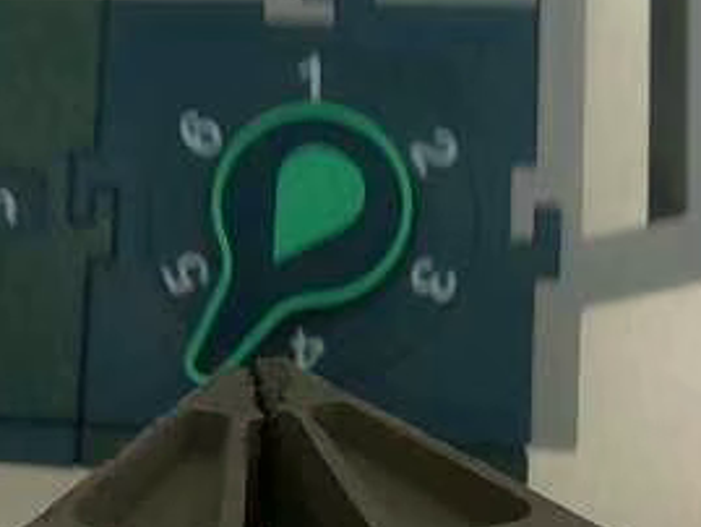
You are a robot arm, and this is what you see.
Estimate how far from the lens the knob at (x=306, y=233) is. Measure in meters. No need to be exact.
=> 0.23m
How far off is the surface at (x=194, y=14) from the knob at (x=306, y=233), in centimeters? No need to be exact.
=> 6cm
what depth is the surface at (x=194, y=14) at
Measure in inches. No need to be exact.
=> 10in
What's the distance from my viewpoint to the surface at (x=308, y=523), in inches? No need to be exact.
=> 4in
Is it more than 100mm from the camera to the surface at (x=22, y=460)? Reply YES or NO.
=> YES
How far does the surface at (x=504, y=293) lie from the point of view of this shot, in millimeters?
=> 251mm
